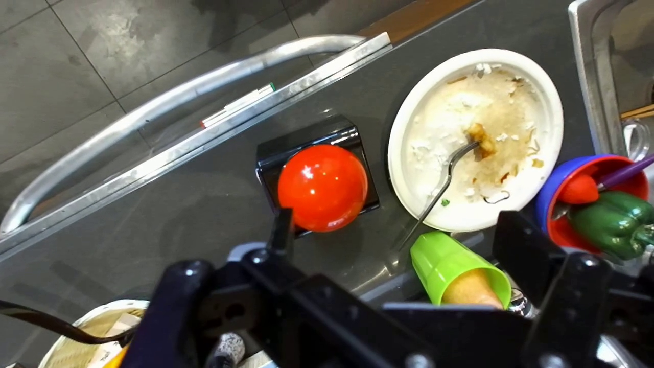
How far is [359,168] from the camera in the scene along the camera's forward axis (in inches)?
14.18

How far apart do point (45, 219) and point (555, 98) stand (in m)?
0.627

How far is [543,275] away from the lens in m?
0.127

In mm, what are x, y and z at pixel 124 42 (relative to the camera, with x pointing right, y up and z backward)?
(-607, 426, -1122)

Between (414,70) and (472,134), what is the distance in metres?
0.103

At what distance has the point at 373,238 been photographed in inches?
19.38

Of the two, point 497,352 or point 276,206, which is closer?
point 497,352

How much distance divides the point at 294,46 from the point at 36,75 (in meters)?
1.052

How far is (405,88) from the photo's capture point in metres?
0.435

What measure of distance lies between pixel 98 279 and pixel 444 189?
16.90 inches

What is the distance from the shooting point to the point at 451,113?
448mm

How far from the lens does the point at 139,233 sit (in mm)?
443

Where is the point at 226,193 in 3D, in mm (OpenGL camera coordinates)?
(-120, -11, -444)

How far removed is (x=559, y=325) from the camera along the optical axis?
0.080 metres

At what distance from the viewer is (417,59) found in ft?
1.399

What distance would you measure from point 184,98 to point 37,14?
3.076 feet

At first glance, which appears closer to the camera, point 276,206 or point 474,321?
point 474,321

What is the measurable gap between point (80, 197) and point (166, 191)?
123 mm

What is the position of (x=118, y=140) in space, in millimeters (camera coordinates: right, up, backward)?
(-275, 58, -493)

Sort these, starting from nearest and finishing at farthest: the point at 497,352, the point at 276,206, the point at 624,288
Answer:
the point at 497,352 → the point at 624,288 → the point at 276,206

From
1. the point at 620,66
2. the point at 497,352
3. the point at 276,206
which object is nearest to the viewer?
the point at 497,352

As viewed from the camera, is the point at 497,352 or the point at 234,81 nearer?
the point at 497,352

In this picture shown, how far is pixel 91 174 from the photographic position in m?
0.509
